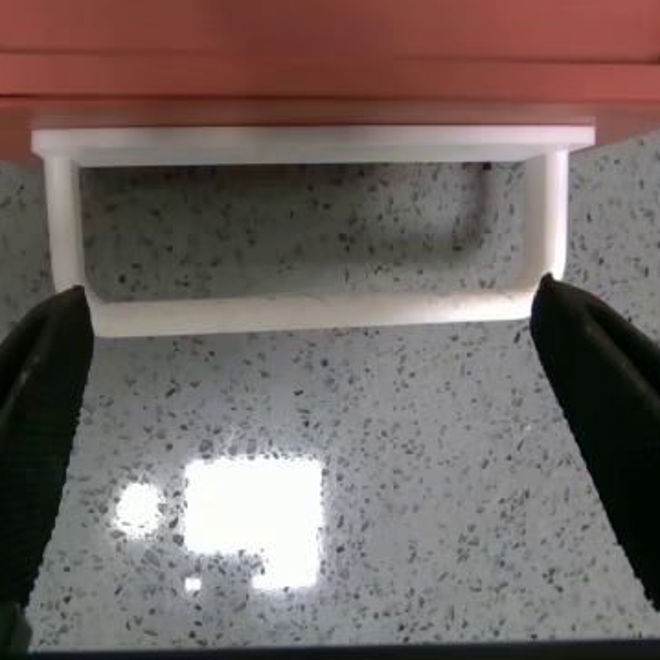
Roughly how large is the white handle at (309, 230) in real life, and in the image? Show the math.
Actual size ≈ 14.7 cm
Edge pixels: (51, 233), (566, 229)
Size in the image = √((566 − 51)² + (233 − 229)²) = 515 px
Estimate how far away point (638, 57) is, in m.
0.141
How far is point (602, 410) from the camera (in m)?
0.094
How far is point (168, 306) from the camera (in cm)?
16.5
